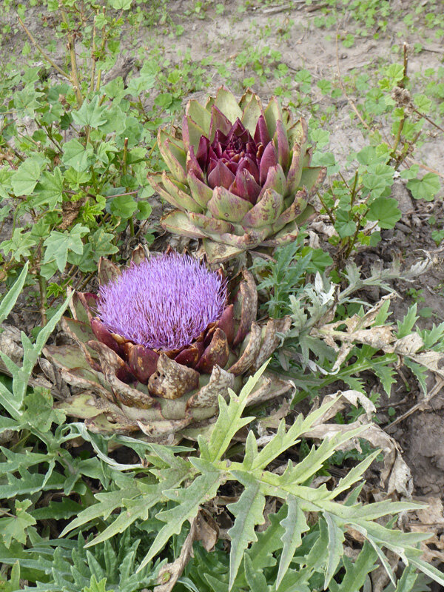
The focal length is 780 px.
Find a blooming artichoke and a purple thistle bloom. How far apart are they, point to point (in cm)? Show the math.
Blooming artichoke: at (163, 347), depth ≈ 48.4 cm
Purple thistle bloom: at (163, 301), depth ≈ 49.7 cm
Gap in the image plane ≈ 2.8 cm
Depth gap = 49.7 - 48.4 = 1.3 cm
Straight-line distance = √(gap in the image plane² + depth gap²) = √(2.8² + 1.3²) = 3.1 cm
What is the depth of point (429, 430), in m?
0.575
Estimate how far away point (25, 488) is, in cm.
47.0
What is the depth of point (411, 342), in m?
0.499
